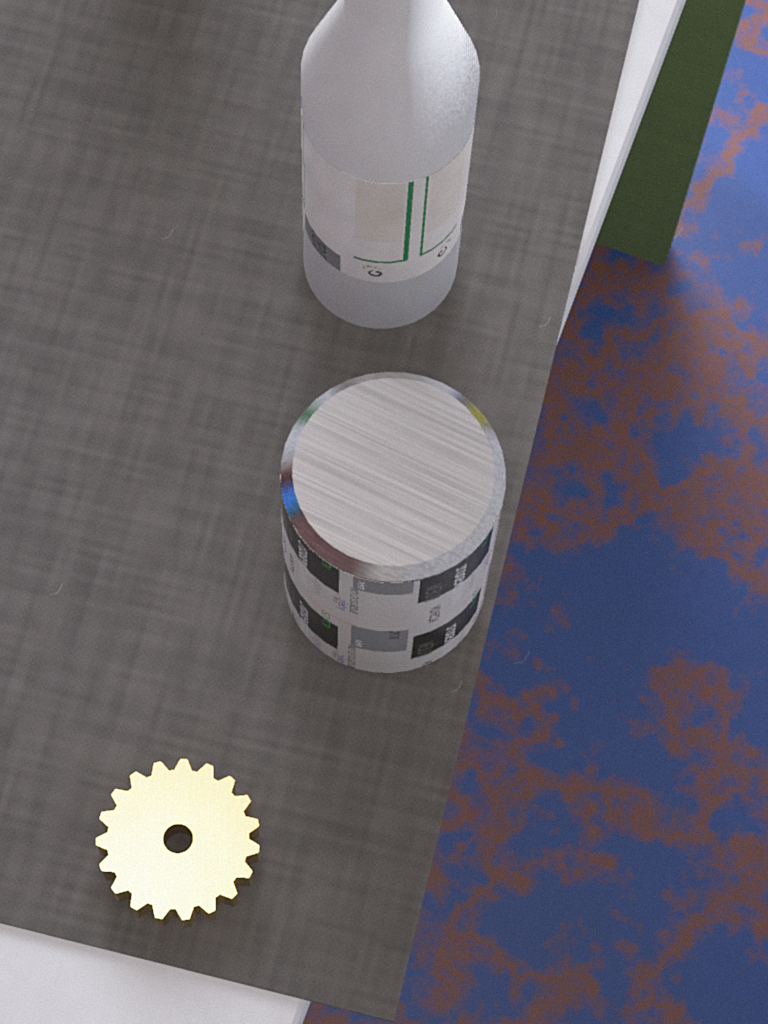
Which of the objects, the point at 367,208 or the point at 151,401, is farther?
the point at 151,401

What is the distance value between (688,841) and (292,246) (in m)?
0.863

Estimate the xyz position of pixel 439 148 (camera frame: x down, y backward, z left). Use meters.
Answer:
(-0.121, -0.781, -0.019)

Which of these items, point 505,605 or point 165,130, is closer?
point 165,130

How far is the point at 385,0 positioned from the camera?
0.717 metres

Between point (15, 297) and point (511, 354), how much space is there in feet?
0.632

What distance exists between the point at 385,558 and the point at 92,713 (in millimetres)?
152

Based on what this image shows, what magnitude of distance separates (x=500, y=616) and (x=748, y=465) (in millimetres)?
226

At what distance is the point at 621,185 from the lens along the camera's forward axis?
5.707 ft

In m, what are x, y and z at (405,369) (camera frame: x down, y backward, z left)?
(-0.055, -0.895, -0.008)

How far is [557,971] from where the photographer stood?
163.0 cm

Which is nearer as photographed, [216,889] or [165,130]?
[216,889]

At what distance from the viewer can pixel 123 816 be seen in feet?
2.675

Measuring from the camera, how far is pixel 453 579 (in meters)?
0.768

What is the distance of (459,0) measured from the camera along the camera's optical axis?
3.131 ft

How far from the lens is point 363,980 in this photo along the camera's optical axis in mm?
812

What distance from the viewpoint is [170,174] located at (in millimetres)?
922
